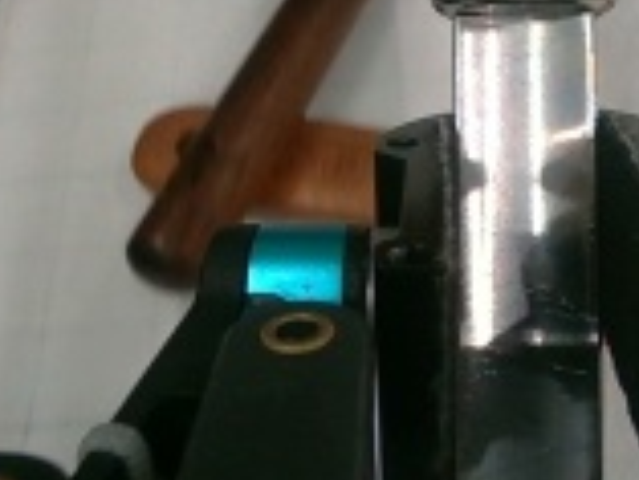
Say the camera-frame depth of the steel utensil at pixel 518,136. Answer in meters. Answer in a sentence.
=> The steel utensil at pixel 518,136 lies at roughly 0.085 m from the camera.
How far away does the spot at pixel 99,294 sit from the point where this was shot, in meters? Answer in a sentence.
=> In this image, the depth of the spot at pixel 99,294 is roughly 0.199 m.
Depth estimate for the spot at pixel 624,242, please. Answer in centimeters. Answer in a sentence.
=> In this image, the depth of the spot at pixel 624,242 is roughly 8.2 cm.
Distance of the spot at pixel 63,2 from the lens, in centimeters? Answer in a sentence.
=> From the lens, the spot at pixel 63,2 is about 24.5 cm away.
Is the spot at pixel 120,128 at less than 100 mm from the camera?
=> No.
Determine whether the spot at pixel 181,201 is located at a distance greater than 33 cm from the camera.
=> No.
